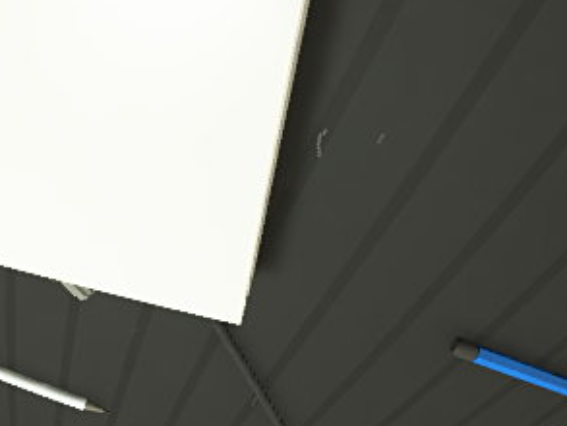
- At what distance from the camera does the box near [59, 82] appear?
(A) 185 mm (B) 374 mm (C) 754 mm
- A
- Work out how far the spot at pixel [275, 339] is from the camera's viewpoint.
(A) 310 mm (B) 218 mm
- A
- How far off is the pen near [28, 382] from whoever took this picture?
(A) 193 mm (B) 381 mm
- B
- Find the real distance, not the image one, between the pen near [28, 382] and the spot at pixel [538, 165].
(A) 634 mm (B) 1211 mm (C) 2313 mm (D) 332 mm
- D
